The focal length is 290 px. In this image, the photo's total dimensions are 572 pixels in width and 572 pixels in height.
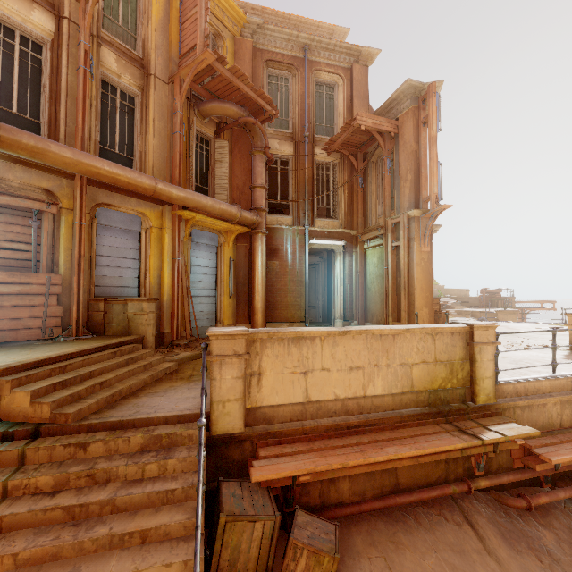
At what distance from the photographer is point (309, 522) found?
3568 mm

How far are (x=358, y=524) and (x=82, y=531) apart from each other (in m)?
3.64

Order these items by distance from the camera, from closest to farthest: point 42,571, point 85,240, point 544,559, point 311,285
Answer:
point 42,571
point 544,559
point 85,240
point 311,285

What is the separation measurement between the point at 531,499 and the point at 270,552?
4892mm

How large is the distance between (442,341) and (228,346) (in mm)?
3898

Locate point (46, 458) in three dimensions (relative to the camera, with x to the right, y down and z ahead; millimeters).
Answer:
(-2909, 2105, 3480)

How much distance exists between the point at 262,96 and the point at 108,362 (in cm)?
1002

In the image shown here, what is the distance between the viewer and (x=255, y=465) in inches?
149

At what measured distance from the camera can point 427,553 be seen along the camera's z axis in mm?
4004

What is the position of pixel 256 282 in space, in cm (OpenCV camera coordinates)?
(-113, -12, 1111)

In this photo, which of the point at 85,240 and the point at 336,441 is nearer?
the point at 336,441

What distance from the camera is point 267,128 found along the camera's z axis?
41.2ft

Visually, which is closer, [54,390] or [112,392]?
[54,390]

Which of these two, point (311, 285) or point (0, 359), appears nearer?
point (0, 359)

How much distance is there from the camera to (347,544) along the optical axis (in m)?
4.02

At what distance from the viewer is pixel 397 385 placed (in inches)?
197

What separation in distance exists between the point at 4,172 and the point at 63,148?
139cm

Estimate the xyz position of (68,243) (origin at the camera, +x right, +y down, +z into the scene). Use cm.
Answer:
(-531, -104, 698)

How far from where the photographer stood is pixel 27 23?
6.68m

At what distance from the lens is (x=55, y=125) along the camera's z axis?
7.04 meters

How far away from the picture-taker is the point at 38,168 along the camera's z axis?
6.51m

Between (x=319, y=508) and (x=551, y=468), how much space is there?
472cm

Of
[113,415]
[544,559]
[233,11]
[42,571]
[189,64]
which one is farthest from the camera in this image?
[233,11]
